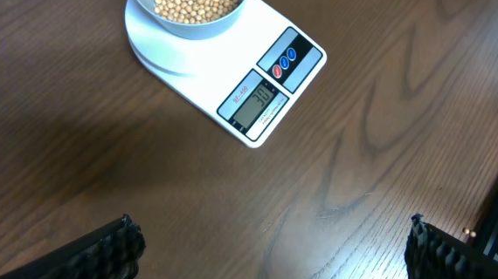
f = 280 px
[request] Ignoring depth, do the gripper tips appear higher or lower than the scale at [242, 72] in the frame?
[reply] The gripper tips are lower in the frame.
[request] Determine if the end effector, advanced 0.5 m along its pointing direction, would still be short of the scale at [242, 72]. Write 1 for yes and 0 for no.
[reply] 0
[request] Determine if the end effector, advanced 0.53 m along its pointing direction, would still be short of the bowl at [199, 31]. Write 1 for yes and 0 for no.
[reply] 0
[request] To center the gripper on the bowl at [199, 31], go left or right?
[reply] Horizontally, the bowl at [199, 31] is offset from the gripper to the left.
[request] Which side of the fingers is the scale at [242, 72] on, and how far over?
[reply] Taken left-right from the claw, the scale at [242, 72] is located 3.8 cm to the left.
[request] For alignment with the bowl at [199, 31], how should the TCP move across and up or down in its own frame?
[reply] Aligning the claw with the bowl at [199, 31] in the gripper's own frame takes 7.5 cm to the left and 4.4 cm up.
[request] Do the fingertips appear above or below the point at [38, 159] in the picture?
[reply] In the picture, the fingertips are below the point at [38, 159].
